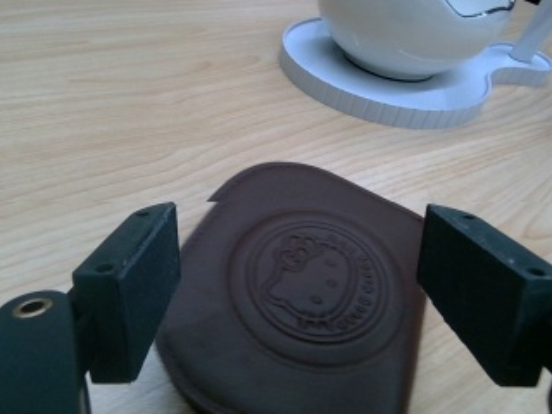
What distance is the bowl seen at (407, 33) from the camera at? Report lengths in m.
approximately 0.236 metres
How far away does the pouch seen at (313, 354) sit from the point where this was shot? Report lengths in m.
approximately 0.110 metres
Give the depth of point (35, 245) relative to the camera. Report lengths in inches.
approximately 5.9 inches
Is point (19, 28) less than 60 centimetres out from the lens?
yes
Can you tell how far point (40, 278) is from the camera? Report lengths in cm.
approximately 14.1 centimetres
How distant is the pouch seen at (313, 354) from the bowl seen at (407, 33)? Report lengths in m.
approximately 0.210 metres
